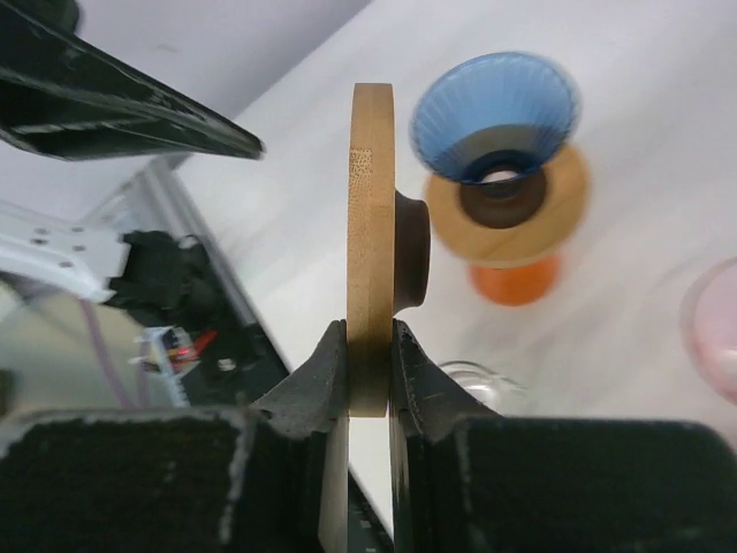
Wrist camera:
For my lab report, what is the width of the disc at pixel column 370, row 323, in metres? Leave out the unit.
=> 0.01
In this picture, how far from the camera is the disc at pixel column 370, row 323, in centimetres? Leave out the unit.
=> 12
